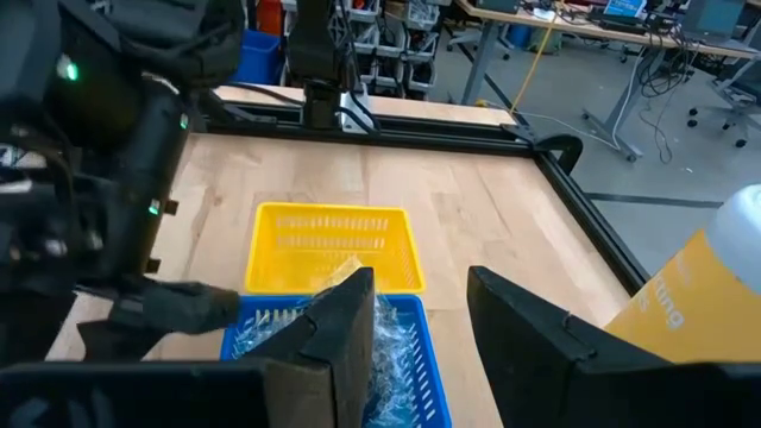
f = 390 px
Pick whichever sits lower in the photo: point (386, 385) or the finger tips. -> Point (386, 385).
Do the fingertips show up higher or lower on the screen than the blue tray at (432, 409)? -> Higher.
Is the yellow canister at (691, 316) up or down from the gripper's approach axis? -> Down.
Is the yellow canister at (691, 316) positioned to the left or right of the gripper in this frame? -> Right.
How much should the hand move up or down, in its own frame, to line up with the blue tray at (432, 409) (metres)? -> Down 0.158 metres.
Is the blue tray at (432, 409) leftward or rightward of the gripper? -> Right.
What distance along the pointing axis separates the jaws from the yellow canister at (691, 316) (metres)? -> 0.101 metres.
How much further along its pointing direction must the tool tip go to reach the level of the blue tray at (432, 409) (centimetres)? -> 10.2 centimetres.
